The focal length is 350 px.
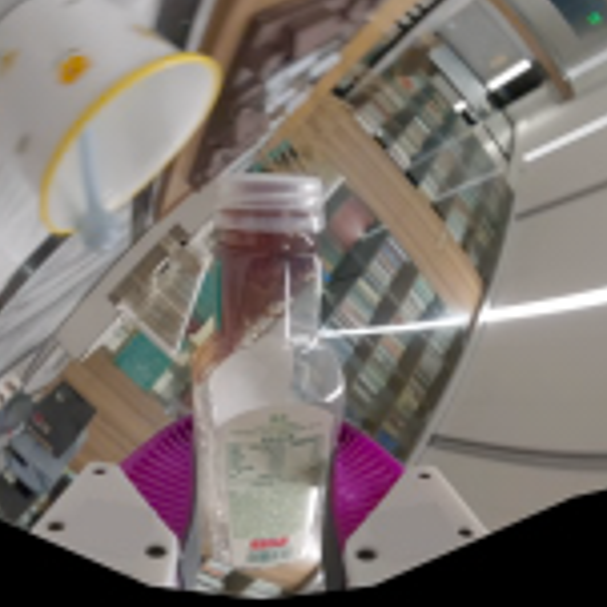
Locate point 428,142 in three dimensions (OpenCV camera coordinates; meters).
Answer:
(1.524, -1.850, 3.658)

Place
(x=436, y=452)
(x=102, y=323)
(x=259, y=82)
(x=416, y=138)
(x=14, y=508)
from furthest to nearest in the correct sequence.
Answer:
(x=416, y=138)
(x=436, y=452)
(x=102, y=323)
(x=14, y=508)
(x=259, y=82)

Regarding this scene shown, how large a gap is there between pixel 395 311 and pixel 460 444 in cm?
134.4

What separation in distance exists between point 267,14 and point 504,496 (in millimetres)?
2844

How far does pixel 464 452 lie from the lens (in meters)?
2.584

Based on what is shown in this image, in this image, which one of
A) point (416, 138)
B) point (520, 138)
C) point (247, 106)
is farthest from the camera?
point (520, 138)

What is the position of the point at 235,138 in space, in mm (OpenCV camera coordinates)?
(-85, -215, 418)

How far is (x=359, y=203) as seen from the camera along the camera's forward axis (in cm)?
292.1

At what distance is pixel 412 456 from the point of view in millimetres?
2883

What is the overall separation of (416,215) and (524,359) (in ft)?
5.738

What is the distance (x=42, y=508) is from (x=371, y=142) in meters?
4.144

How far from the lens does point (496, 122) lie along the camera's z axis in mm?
5606

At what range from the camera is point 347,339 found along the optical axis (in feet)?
8.931

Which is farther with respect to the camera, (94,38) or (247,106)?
(247,106)

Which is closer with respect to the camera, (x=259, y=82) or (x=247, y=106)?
(x=259, y=82)

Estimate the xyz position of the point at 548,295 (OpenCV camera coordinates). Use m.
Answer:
(2.532, -0.031, 2.926)

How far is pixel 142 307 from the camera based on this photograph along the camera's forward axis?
0.751 m

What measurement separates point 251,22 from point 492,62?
7.422 meters

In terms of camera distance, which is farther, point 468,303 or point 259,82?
point 468,303

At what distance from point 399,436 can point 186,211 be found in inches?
110.98

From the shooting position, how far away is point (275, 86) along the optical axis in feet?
1.248

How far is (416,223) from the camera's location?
3225mm

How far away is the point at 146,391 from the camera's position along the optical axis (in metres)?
2.012
